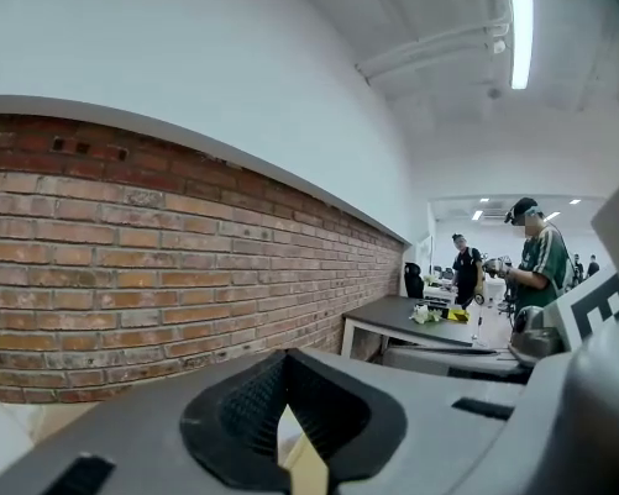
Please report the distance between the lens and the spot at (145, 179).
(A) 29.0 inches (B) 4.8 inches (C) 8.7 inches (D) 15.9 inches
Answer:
(D) 15.9 inches
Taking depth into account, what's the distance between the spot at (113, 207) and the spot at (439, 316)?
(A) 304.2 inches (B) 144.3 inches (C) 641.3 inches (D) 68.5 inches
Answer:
(D) 68.5 inches
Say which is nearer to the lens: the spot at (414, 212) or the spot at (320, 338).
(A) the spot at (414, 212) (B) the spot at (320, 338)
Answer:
(B) the spot at (320, 338)
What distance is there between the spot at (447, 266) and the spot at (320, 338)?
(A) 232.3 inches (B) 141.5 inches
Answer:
(B) 141.5 inches
